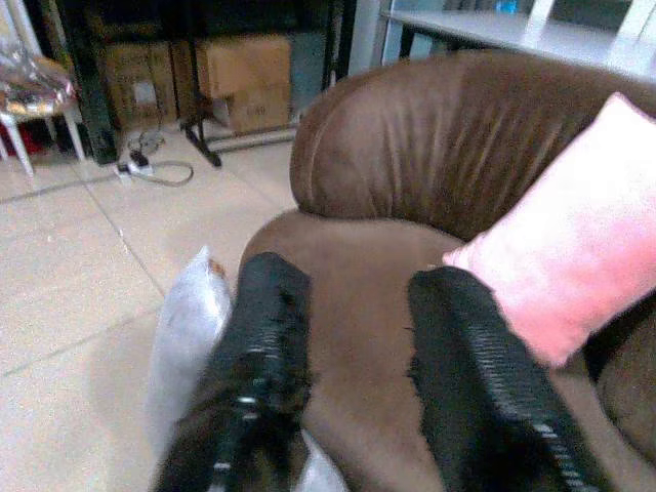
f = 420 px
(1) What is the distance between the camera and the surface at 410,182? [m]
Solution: 0.890 m
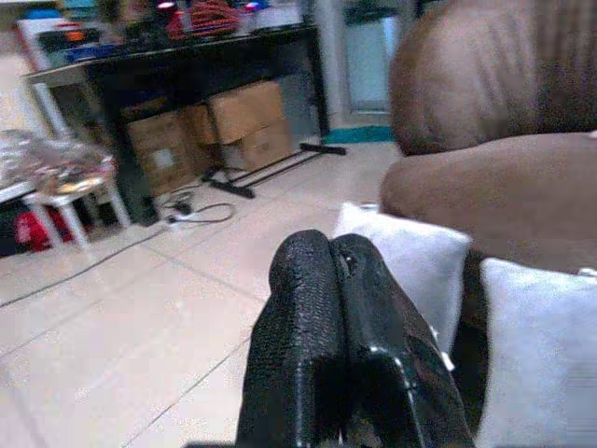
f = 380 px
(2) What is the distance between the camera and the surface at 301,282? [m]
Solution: 0.068 m
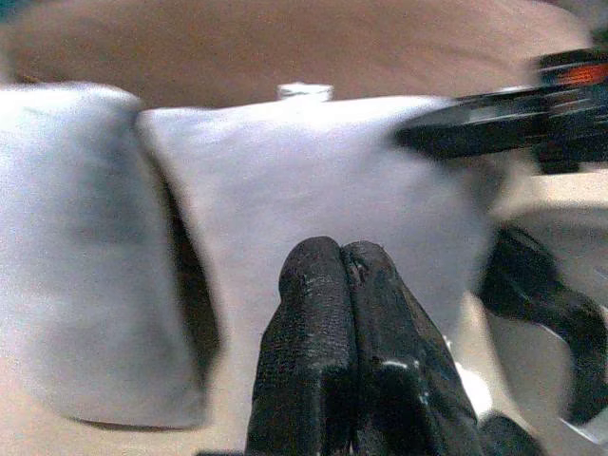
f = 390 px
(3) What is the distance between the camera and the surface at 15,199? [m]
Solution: 0.308 m
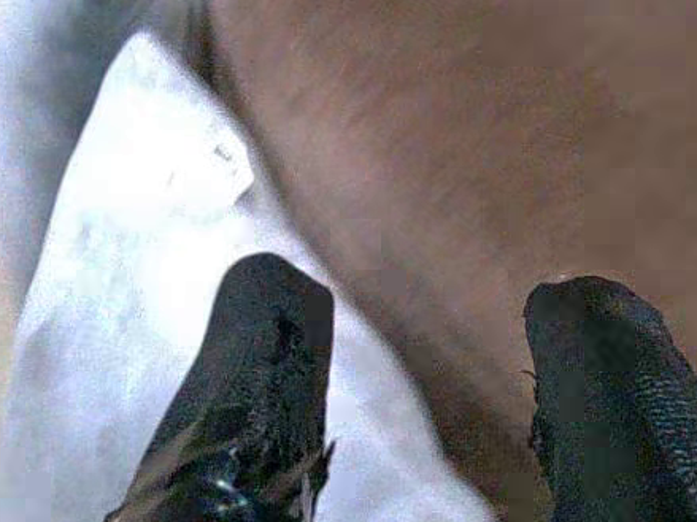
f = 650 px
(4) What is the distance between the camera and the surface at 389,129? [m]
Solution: 0.249 m
